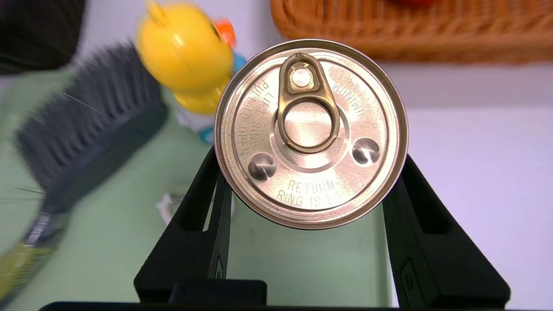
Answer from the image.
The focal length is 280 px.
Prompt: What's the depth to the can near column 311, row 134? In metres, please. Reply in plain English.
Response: The camera is 0.100m from the can near column 311, row 134.

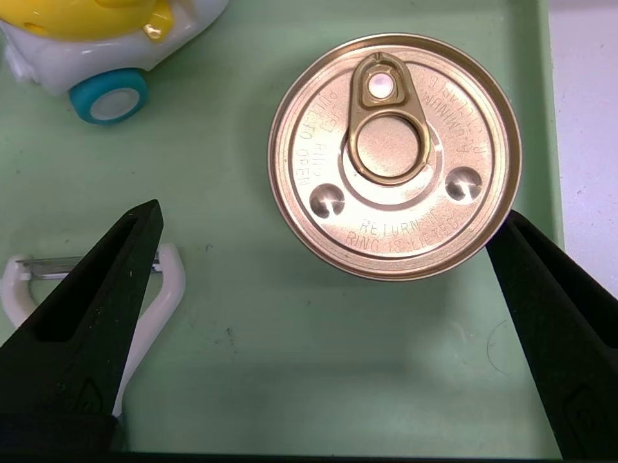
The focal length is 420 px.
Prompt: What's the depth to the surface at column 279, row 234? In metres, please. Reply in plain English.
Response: The camera is 0.154m from the surface at column 279, row 234.

